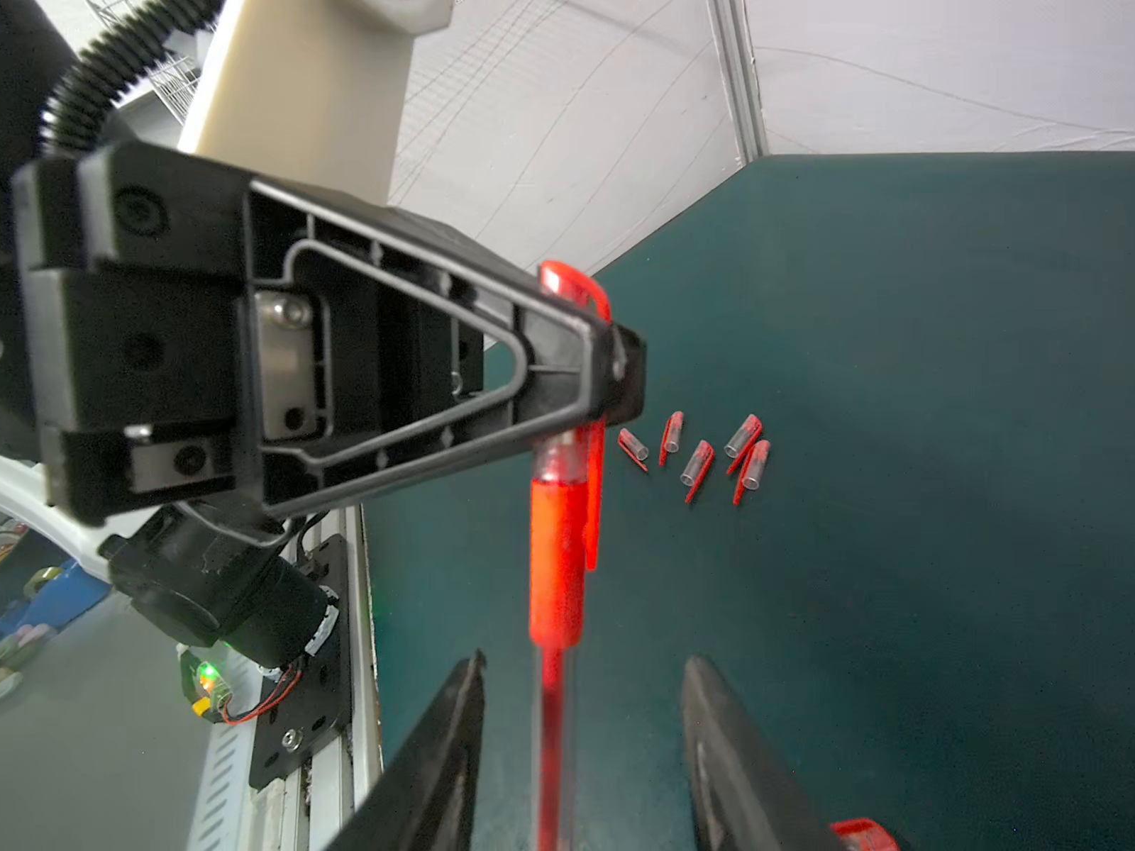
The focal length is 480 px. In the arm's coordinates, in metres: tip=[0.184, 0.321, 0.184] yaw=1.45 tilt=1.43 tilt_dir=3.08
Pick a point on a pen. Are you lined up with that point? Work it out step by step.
Pen: at (555, 544)
Going straight down, the gripper lands at: (576, 687)
Error right in the picture: about 0.007 m (measured parallel to the ground, though from here the point appears left of the landing spot)
Error up in the picture: about 0.010 m
Picture right, in the arm's axes = (cos(yaw), sin(yaw)) = (cos(1.45), sin(1.45)) = (0.121, 0.993)
Picture up, in the arm's axes = (-sin(yaw), cos(yaw)) = (-0.993, 0.121)
Move = error right * picture right + error up * picture up = 0.007 * (0.121, 0.993) + 0.010 * (-0.993, 0.121) = (-0.009, 0.008) m
New position = tip + move = (0.184, 0.321) + (-0.009, 0.008) = (0.175, 0.329) m
Distance to move = sqrt((-0.009)^2 + 0.008^2) = 0.012 m
Lined up (within 0.02 m)? 0.012 < 0.02, so yes
